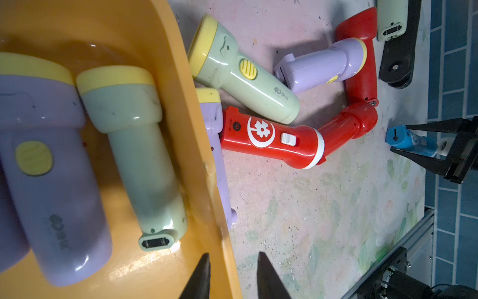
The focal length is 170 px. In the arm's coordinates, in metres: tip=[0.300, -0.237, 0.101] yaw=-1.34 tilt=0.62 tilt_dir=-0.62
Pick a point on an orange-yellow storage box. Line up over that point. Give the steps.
Orange-yellow storage box: at (129, 25)
Where the gripper would land: (223, 241)
Offset right in the image ≈ -0.048 m
Offset up in the image ≈ 0.129 m
Image right, in the arm's axes = (cos(yaw), sin(yaw)) = (cos(-1.34), sin(-1.34)) = (0.229, -0.973)
Image up, in the arm's axes = (-sin(yaw), cos(yaw)) = (0.973, 0.229)
Move = offset right × image right + offset up × image up = -0.048 × (0.229, -0.973) + 0.129 × (0.973, 0.229) = (0.115, 0.076) m
Target = tip + move = (0.300, -0.237) + (0.115, 0.076) = (0.415, -0.161) m
Distance to move = √(0.115² + 0.076²) = 0.138 m
Lined up before moving (within 0.02 m)? 0.138 ≥ 0.02, so no
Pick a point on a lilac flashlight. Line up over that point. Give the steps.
Lilac flashlight: at (51, 181)
Where the gripper would land: (223, 241)
Offset right in the image ≈ -0.089 m
Offset up in the image ≈ 0.040 m
Image right, in the arm's axes = (cos(yaw), sin(yaw)) = (cos(-1.34), sin(-1.34)) = (0.229, -0.973)
Image up, in the arm's axes = (-sin(yaw), cos(yaw)) = (0.973, 0.229)
Move = offset right × image right + offset up × image up = -0.089 × (0.229, -0.973) + 0.040 × (0.973, 0.229) = (0.019, 0.096) m
Target = tip + move = (0.300, -0.237) + (0.019, 0.096) = (0.319, -0.141) m
Distance to move = √(0.019² + 0.096²) = 0.098 m
Lined up before moving (within 0.02 m)? 0.098 ≥ 0.02, so no
